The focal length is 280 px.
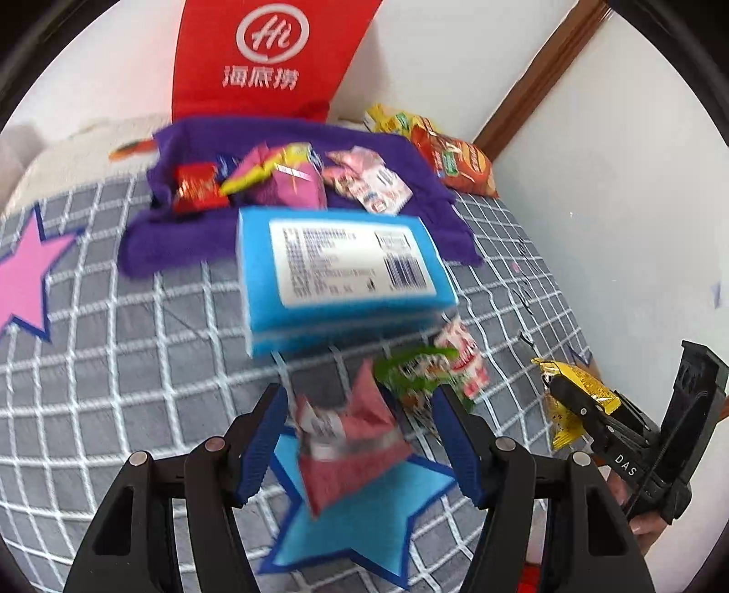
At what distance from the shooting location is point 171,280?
0.603 ft

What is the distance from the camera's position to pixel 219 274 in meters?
0.20

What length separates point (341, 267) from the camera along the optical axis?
7.02 inches

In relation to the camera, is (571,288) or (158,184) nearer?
(158,184)

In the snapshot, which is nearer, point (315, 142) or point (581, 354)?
point (315, 142)

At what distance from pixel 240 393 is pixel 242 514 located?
81 mm

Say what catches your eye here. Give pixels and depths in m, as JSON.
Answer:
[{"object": "green packet", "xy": [410, 370], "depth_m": 0.199}, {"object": "purple towel", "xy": [182, 241], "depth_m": 0.174}, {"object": "pink snack packet", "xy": [346, 438], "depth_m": 0.136}, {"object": "blue tissue pack", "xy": [342, 269], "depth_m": 0.178}]

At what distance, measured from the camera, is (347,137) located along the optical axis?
33.7cm

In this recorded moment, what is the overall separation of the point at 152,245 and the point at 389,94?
50.9 centimetres

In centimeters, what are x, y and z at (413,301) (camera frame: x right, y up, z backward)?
(3.7, 1.0, -19.3)

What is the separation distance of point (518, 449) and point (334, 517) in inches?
5.51

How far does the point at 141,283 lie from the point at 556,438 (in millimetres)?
371

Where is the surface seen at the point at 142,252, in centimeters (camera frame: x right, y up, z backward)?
(-16.5, 4.9, -16.2)

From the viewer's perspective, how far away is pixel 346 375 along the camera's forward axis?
0.20m

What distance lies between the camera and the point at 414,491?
0.18 m

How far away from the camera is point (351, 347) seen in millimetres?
215

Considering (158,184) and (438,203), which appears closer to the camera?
(158,184)

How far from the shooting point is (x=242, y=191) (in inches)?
8.19
